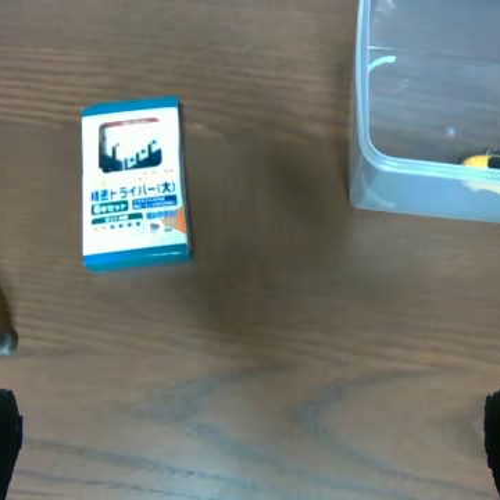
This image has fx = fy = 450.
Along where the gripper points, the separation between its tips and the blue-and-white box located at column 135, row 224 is twenty-three centimetres.
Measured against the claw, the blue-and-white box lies left.
